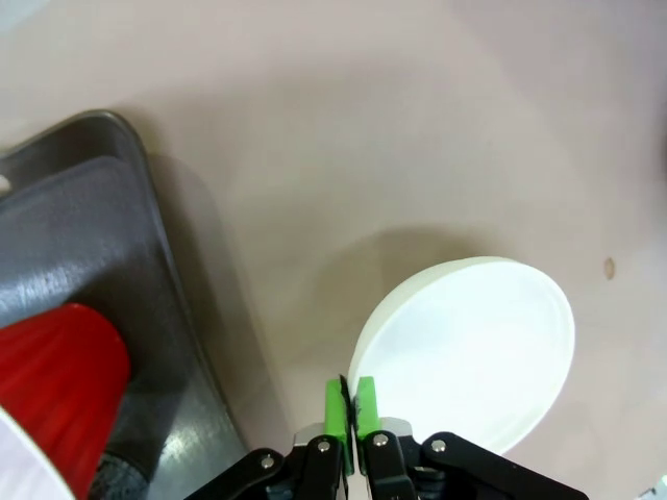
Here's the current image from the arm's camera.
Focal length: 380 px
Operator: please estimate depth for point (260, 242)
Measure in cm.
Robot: 17.3 centimetres.
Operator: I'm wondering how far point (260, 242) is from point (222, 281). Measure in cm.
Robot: 2.6 centimetres.
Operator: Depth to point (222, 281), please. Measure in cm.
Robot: 17.5 centimetres.
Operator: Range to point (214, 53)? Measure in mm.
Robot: 149 millimetres.
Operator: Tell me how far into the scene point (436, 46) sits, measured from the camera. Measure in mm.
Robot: 159 millimetres.
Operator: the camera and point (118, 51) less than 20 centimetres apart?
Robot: Yes.
